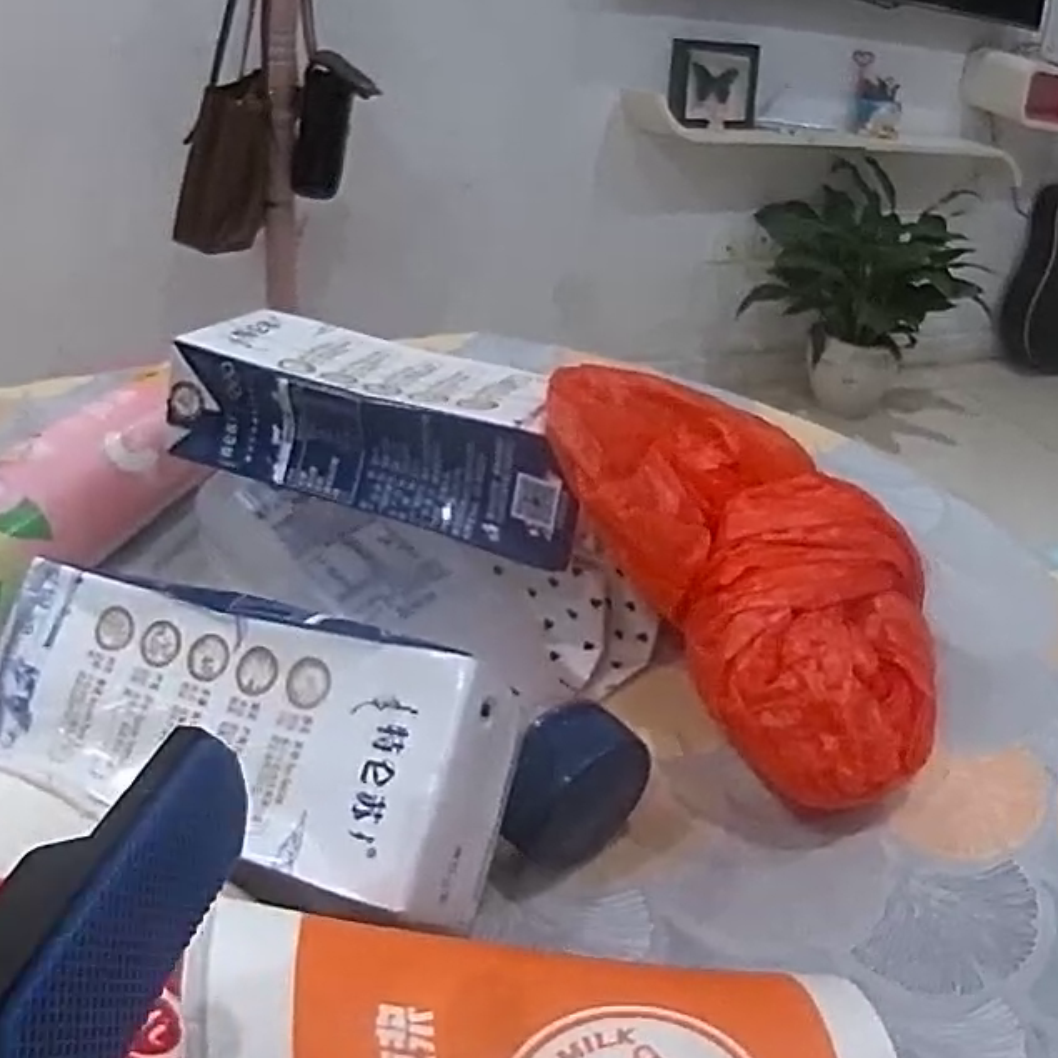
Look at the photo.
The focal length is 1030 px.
Q1. Would taping a card over the right half of the image leave the orange plastic bag @ (790, 582) mostly uncovered? Answer in JSON.
A1. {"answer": "no"}

Q2. If the camera were level and pointing due north, would the blue box @ (290, 402) be toward the west or east? Answer in JSON.
A2. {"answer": "west"}

